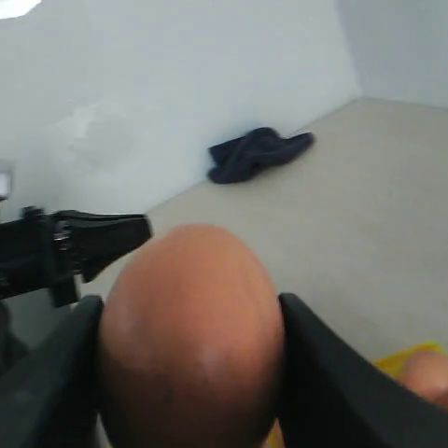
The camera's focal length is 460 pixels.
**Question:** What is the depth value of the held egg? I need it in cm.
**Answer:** 8.5 cm

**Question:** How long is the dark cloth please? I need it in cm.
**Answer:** 21.1 cm

